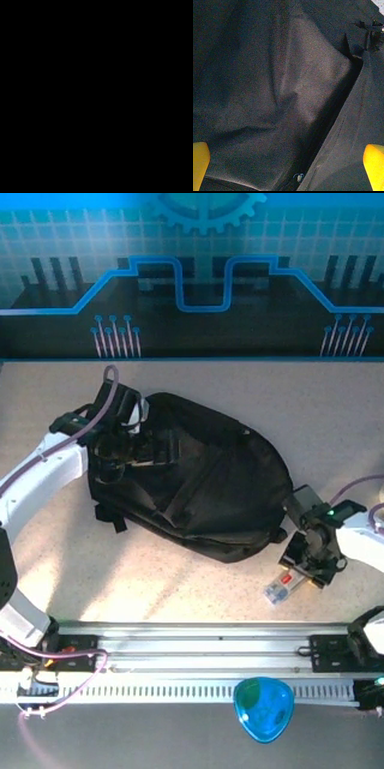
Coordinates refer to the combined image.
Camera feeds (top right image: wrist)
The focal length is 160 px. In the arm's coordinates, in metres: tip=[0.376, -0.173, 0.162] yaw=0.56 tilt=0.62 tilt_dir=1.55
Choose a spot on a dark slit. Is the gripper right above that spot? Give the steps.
Dark slit: pixel (331, 119)
Going straight down, the gripper lands at: (259, 130)
Offset right in the image ≈ 0.094 m
Offset up in the image ≈ 0.007 m
Image right, in the arm's axes = (cos(yaw), sin(yaw)) = (cos(0.56), sin(0.56)) = (0.847, 0.531)
Image up, in the arm's axes = (-sin(yaw), cos(yaw)) = (-0.531, 0.847)
Move = offset right · image right + offset up · image up = 0.094 · (0.847, 0.531) + 0.007 · (-0.531, 0.847) = (0.076, 0.056) m
Goal = tip + move = (0.376, -0.173) + (0.076, 0.056) = (0.452, -0.117) m
Distance to move = √(0.076² + 0.056²) = 0.094 m
Lined up (within 0.02 m)? 0.094 ≥ 0.02, so no
